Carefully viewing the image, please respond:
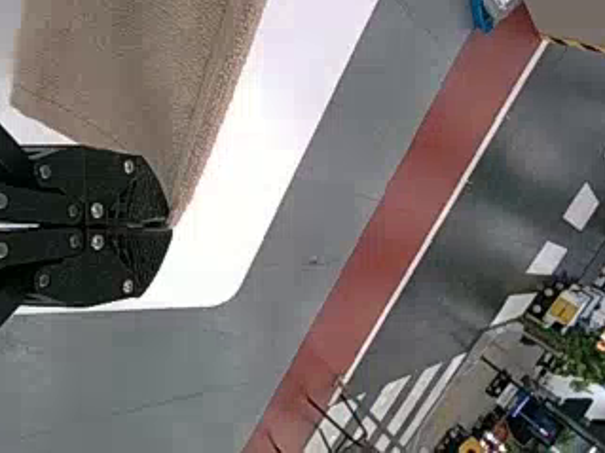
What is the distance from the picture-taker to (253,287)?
76.44 inches

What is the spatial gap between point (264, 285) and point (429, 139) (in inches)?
48.54

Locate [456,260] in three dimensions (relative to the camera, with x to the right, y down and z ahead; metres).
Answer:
(1.369, 0.304, 3.654)

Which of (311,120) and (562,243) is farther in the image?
(562,243)

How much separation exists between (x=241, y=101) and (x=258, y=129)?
0.044m

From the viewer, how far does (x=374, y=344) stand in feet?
11.050

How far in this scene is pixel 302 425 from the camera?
324.7 centimetres

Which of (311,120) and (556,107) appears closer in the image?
(311,120)

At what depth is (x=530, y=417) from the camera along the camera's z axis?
8.469 meters

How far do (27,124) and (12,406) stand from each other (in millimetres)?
1506

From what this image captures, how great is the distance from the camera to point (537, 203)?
4.461 metres

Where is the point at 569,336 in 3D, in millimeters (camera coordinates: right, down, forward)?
(5029, 2071, 7639)

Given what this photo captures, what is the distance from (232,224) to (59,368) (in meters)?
1.306

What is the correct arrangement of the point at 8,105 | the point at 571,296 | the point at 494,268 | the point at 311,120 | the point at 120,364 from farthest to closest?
the point at 571,296 → the point at 494,268 → the point at 120,364 → the point at 311,120 → the point at 8,105

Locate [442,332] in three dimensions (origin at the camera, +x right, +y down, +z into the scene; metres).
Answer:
(1.557, 1.180, 4.553)

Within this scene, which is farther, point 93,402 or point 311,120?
point 93,402

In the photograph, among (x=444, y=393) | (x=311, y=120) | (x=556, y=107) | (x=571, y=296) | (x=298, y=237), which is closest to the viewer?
(x=311, y=120)

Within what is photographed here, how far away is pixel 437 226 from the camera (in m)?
2.987

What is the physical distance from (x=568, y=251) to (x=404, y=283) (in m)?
5.746

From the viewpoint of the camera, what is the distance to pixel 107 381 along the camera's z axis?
1637mm

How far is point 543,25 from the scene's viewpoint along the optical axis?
7.773 feet

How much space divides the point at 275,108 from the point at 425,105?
1821 mm

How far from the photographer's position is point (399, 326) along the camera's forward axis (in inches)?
139.57
